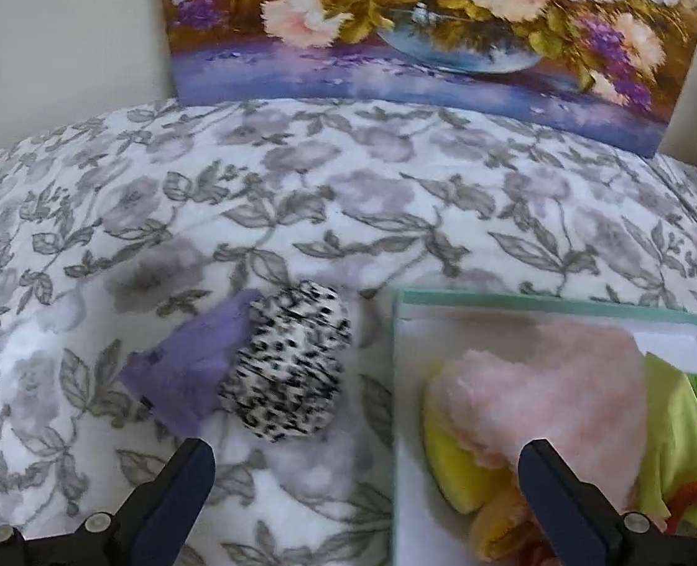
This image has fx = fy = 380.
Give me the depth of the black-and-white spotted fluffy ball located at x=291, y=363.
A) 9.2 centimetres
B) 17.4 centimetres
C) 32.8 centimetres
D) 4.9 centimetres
B
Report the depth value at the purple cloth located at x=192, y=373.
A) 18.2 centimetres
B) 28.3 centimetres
A
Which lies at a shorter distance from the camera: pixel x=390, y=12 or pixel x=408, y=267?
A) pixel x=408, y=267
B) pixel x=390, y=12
A
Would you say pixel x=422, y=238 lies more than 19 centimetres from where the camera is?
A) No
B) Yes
B
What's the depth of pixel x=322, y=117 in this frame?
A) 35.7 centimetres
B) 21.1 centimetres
A
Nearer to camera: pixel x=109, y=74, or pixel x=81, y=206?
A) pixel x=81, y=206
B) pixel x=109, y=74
A
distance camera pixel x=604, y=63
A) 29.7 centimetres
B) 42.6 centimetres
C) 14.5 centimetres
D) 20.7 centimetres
A
